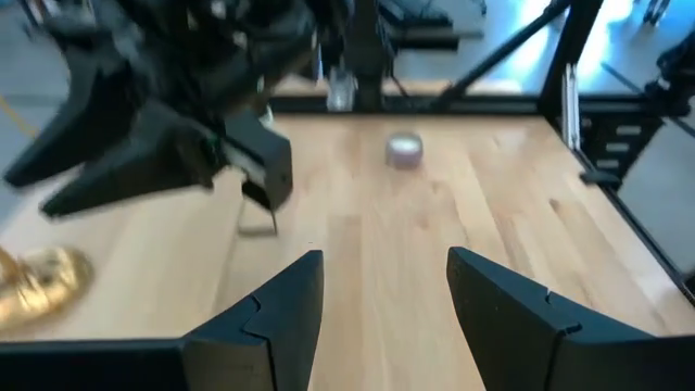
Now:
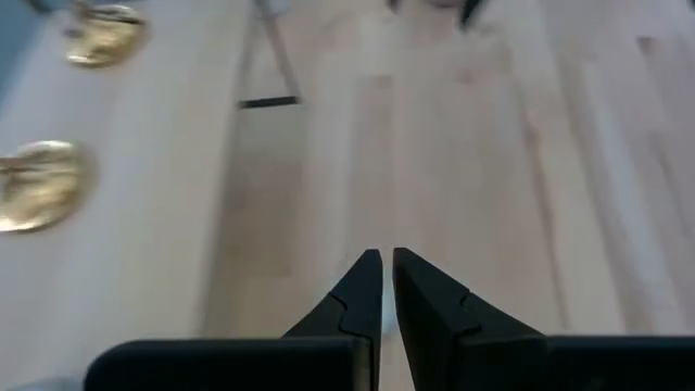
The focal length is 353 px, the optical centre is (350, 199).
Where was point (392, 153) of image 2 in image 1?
[360, 283]
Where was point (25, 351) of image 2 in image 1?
out of view
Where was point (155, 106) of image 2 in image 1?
[162, 226]
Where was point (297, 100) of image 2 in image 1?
[277, 231]
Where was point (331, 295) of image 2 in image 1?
on the gripper
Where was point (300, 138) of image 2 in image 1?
[276, 266]
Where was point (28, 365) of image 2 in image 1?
out of view
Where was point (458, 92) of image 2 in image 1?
[416, 234]
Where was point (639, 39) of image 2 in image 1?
[550, 201]
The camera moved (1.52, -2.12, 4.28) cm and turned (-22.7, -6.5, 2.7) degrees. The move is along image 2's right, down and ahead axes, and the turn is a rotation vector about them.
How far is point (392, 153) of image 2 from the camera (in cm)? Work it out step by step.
Match in image 1: (360, 283)
Lens distortion: small
Corrected for the turn = (360, 283) rotated by (22.7, 6.5, -2.7) degrees = (401, 140)
Disparity in y = 140 - 153 = -13 px
Pixels from centre = 140 - 199 = -59 px
Depth = (focal length * move down - pixels from centre * move ahead) / disparity = (353 * (-2.12) - (-59) * 4.28) / (-13) = (-748.36 - (-252.52)) / (-13) = -495.84 / (-13) = 38.1 cm
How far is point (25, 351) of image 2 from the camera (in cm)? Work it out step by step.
Match in image 1: out of view, so can't triangulate
Depth: about 18.3 cm
